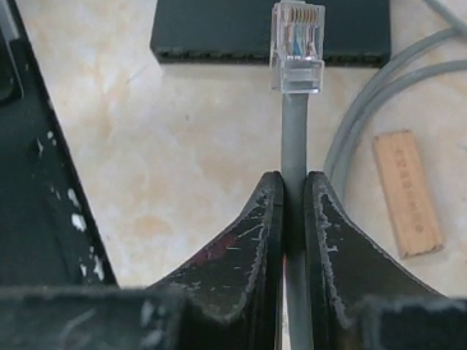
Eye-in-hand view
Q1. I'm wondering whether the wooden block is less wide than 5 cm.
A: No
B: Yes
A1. B

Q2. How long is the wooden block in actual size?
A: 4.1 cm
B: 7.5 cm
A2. B

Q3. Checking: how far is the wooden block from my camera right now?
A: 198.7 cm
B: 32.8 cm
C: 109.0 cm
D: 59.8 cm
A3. B

